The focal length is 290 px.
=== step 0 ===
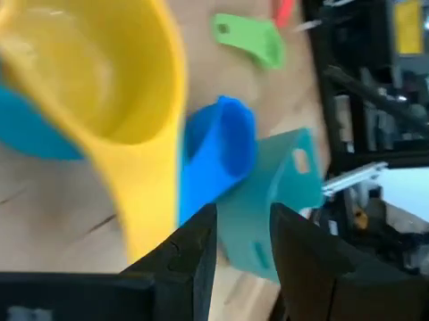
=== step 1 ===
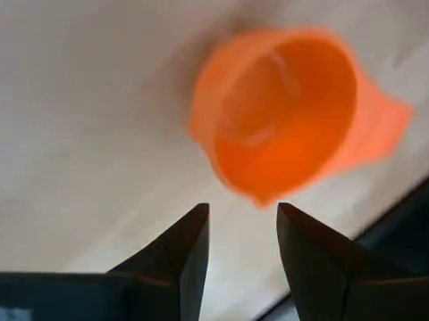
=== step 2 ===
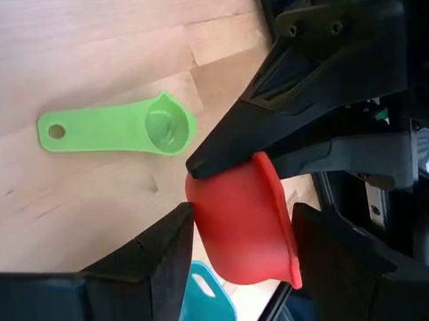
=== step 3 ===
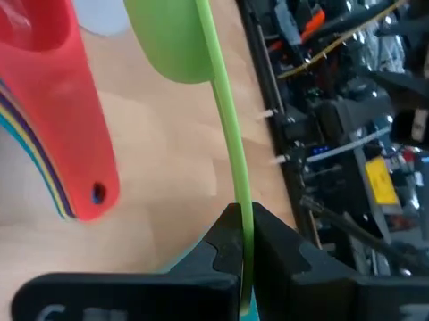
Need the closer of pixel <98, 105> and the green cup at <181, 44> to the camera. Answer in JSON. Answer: {"estimate": "green cup at <181, 44>"}
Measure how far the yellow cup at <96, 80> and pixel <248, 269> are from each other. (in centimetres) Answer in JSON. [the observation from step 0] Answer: {"estimate_cm": 19.4}
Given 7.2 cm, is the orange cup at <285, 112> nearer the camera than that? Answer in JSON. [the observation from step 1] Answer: {"estimate": false}
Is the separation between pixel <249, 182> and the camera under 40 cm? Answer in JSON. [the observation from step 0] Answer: {"estimate": true}
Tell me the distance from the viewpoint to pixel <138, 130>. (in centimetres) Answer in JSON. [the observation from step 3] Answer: {"estimate_cm": 26.1}
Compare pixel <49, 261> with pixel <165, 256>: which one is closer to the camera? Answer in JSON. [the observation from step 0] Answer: {"estimate": "pixel <165, 256>"}
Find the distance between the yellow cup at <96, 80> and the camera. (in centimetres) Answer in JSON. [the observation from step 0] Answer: {"estimate_cm": 14.5}
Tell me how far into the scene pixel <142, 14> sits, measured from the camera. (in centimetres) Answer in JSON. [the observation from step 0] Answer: {"estimate_cm": 12.8}
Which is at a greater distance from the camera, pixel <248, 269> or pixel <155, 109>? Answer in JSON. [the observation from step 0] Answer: {"estimate": "pixel <248, 269>"}
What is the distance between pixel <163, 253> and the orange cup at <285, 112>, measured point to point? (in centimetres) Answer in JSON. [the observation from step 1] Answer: {"estimate_cm": 10.3}
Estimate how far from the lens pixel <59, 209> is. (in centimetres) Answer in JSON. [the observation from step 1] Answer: {"estimate_cm": 13.3}
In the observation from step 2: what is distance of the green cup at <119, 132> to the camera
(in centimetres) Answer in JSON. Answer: {"estimate_cm": 23.0}
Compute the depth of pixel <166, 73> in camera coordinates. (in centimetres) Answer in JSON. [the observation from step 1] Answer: {"estimate_cm": 12.3}
